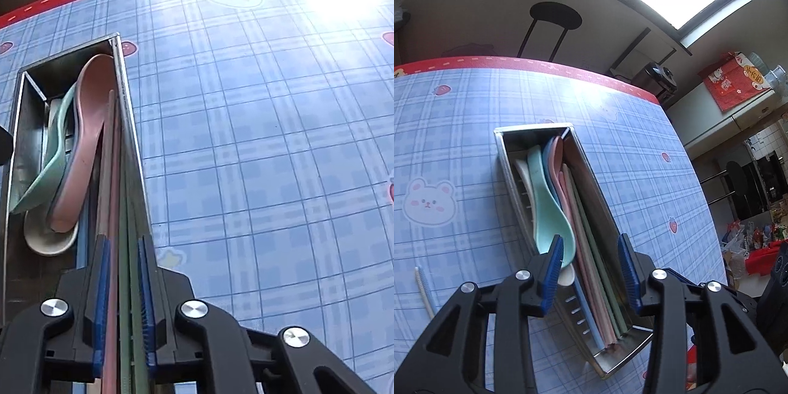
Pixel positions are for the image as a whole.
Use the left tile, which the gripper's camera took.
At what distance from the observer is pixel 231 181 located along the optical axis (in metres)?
0.22

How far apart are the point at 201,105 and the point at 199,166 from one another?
55 mm

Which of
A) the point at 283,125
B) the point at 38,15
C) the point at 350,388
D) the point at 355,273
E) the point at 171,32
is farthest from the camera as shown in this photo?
the point at 38,15

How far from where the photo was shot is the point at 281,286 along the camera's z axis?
0.19 metres

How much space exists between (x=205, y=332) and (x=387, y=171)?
0.619 ft

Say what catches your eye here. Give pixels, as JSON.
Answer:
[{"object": "green chopsticks", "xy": [126, 363]}]

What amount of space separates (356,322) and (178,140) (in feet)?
0.57

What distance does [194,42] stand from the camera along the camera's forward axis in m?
0.28

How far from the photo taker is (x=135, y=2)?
0.33 meters

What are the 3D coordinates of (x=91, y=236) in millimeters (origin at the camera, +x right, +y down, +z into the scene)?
(-66, 26, 203)

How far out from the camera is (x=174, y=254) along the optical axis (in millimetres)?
205

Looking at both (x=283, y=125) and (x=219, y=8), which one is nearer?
(x=283, y=125)

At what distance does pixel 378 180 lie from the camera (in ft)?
0.67

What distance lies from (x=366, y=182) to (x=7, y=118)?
0.32m

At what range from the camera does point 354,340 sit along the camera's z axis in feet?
0.55

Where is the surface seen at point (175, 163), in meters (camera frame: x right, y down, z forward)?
(-0.015, -0.023, 0.233)

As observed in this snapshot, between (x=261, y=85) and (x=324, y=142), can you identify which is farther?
(x=261, y=85)

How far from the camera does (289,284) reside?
0.19 meters
